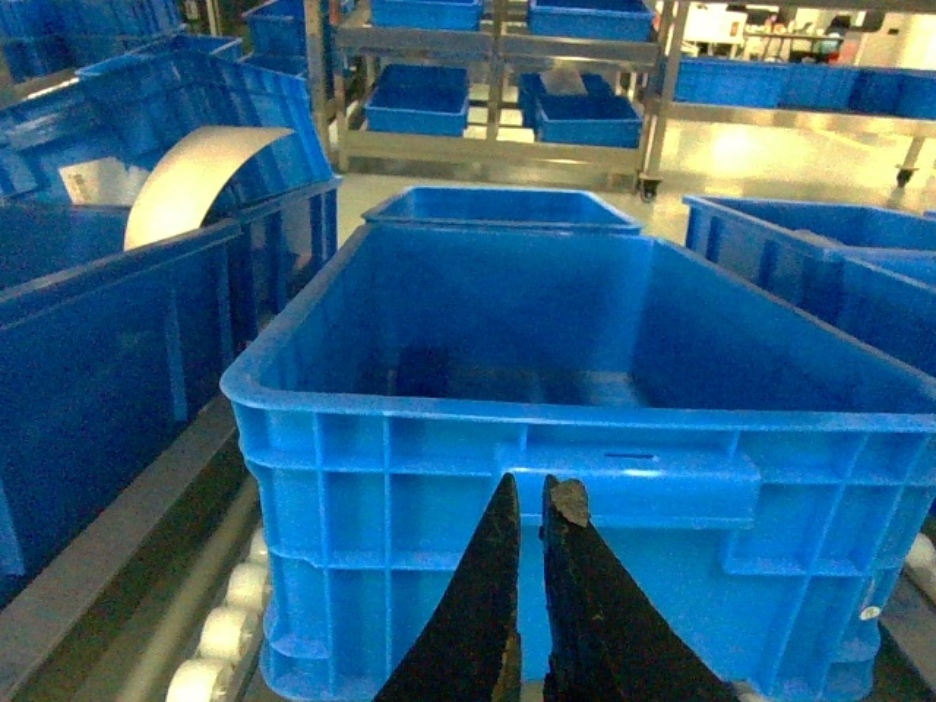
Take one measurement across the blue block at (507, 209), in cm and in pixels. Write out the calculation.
True size ~ 32.1 cm
Opposite edges: (379, 205), (622, 213)
Size in pixels = sqrt((622 - 379)**2 + (213 - 205)**2) = 243 px
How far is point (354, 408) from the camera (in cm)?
21.5
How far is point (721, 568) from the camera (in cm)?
26.0
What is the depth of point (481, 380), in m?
0.649
